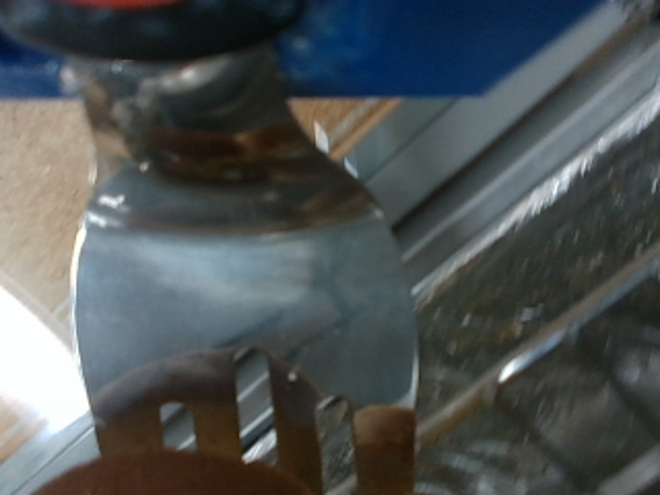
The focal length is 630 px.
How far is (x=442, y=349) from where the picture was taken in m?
0.185

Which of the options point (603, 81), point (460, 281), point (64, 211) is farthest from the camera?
point (64, 211)

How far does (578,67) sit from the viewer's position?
0.150 meters

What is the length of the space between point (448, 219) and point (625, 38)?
0.188ft

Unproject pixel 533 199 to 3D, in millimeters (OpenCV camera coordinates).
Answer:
(48, -11, 158)

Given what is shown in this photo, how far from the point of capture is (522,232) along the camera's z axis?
165 mm

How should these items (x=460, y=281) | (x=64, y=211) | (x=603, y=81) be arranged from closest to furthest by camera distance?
(x=603, y=81) < (x=460, y=281) < (x=64, y=211)

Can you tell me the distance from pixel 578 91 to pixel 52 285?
19.7 centimetres

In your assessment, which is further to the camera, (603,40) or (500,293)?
(500,293)

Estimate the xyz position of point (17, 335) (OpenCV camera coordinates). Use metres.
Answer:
(-0.127, 0.036, 0.250)

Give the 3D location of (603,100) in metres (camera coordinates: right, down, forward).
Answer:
(0.059, -0.033, 0.143)

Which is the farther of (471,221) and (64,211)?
(64,211)

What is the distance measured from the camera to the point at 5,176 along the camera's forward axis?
22.2 cm

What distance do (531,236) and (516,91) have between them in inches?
1.48

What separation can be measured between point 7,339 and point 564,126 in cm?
22.0

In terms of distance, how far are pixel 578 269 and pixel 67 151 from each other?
171 millimetres

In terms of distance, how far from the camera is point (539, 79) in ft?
0.502

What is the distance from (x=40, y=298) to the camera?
244 mm

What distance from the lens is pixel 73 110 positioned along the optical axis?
0.213 meters

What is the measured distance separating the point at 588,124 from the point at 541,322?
0.062m

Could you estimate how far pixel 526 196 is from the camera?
154 millimetres

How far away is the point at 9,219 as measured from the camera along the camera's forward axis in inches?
9.02

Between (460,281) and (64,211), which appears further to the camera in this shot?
(64,211)
